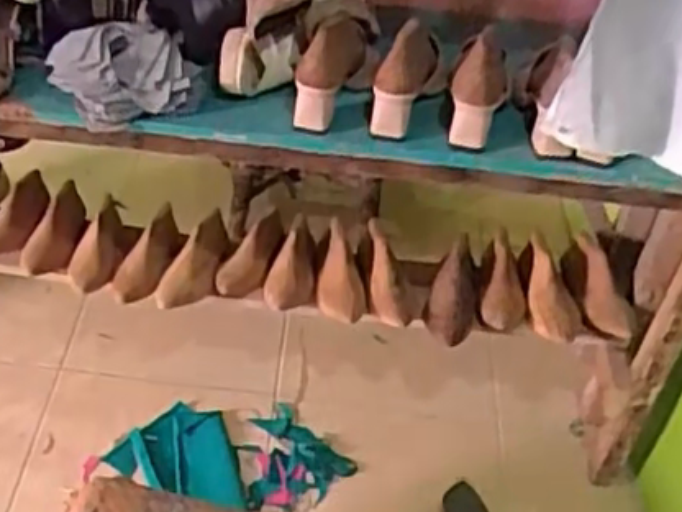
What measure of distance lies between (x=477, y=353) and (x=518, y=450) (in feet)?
0.61

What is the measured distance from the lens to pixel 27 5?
134.4cm

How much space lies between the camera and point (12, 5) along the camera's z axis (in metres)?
1.34

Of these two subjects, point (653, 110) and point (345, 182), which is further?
point (345, 182)

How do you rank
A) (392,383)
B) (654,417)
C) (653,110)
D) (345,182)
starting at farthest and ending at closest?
(345,182), (392,383), (654,417), (653,110)

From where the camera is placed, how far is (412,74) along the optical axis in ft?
4.43

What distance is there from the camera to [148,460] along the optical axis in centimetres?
158.3

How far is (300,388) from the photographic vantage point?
68.23 inches

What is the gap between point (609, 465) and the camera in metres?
1.60

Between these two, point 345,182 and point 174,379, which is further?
point 345,182

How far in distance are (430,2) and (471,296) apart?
0.46 m

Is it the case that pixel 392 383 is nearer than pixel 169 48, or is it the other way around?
pixel 169 48

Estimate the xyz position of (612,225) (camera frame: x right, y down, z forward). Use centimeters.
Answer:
(46.6, -4.8, 180.4)

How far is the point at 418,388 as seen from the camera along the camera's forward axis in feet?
5.71

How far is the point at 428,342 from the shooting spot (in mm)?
1756

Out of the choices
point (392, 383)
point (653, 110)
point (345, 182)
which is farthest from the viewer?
point (345, 182)

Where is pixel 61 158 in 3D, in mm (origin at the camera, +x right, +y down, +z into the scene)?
(-592, -208, 2066)

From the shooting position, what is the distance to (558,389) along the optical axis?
175.7 cm

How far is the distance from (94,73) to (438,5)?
1.989ft

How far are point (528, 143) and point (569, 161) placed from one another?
0.183ft

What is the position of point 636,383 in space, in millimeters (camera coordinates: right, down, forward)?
(442, 194, 1540)

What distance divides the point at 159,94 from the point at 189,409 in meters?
0.59

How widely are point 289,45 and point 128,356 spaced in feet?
2.31
